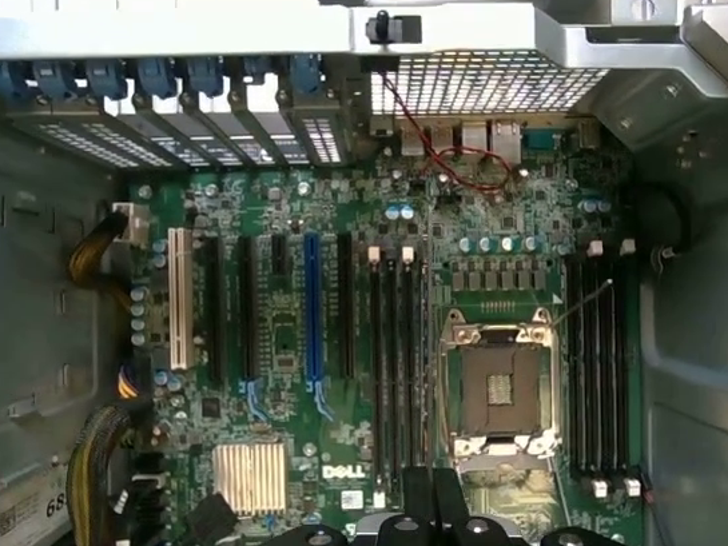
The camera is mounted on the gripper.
<question>The point at (156, 365) is it farther from camera than the point at (681, 410)? Write 1 for yes and 0 for no.</question>
<answer>1</answer>
<question>What's the length of the vector from the socket at pixel (500, 391) to the point at (346, 322) in millimetres?</question>
<answer>107 millimetres.</answer>
<question>So how far away from us is the motherboard at pixel (282, 346) in this picture in millimetres?</question>
<answer>335 millimetres.</answer>
<question>Estimate how far from the lens the point at (547, 107) is. [millimetres]</question>
<answer>291 millimetres.</answer>
<question>How far is the point at (681, 410) to the motherboard at pixel (282, 346) in millimetres?</question>
<answer>239 millimetres.</answer>
<question>Is the separation between the point at (346, 322) and the camera under 200 millimetres? Write 1 for yes and 0 for no.</question>
<answer>0</answer>
<question>Where along the depth axis is the socket at pixel (500, 391), counting from the camera in millimetres?</question>
<answer>330 millimetres.</answer>
<question>So how far is the point at (547, 107) from the point at (193, 415) in millimetres?</question>
<answer>283 millimetres.</answer>
